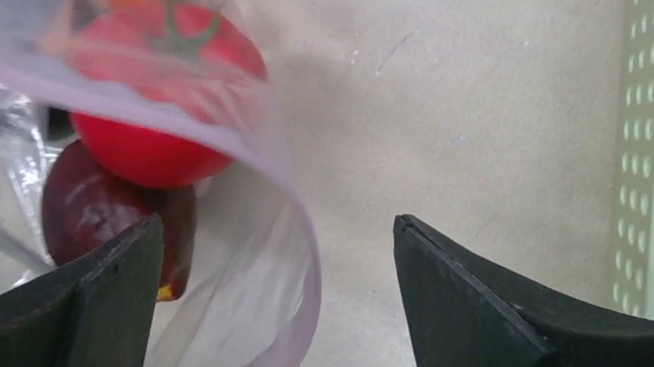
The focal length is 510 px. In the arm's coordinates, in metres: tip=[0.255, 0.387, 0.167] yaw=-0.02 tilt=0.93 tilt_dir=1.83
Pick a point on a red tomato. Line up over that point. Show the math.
Red tomato: at (162, 162)
Going straight down, the gripper lands at: (369, 211)
Gap right in the picture ≈ -0.059 m
Gap up in the picture ≈ 0.023 m
Picture right, in the arm's axes = (cos(yaw), sin(yaw)) = (cos(-0.02), sin(-0.02)) = (1.000, -0.020)
Picture up, in the arm's axes = (-sin(yaw), cos(yaw)) = (0.020, 1.000)
Move = gap right × picture right + gap up × picture up = -0.059 × (1.000, -0.020) + 0.023 × (0.020, 1.000) = (-0.059, 0.024) m
New position = tip + move = (0.255, 0.387) + (-0.059, 0.024) = (0.196, 0.411) m
Distance to move = √((-0.059)² + 0.024²) = 0.064 m
Lined up already (within 0.02 m)? 0.064 ≥ 0.02, so no
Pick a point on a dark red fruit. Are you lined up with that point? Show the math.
Dark red fruit: at (97, 204)
Going straight down, the gripper lands at: (369, 211)
Gap right in the picture ≈ -0.092 m
Gap up in the picture ≈ 0.006 m
Picture right, in the arm's axes = (cos(yaw), sin(yaw)) = (cos(-0.02), sin(-0.02)) = (1.000, -0.020)
Picture up, in the arm's axes = (-sin(yaw), cos(yaw)) = (0.020, 1.000)
Move = gap right × picture right + gap up × picture up = -0.092 × (1.000, -0.020) + 0.006 × (0.020, 1.000) = (-0.092, 0.008) m
New position = tip + move = (0.255, 0.387) + (-0.092, 0.008) = (0.163, 0.395) m
Distance to move = √((-0.092)² + 0.008²) = 0.092 m
Lined up (within 0.02 m)? 0.092 ≥ 0.02, so no
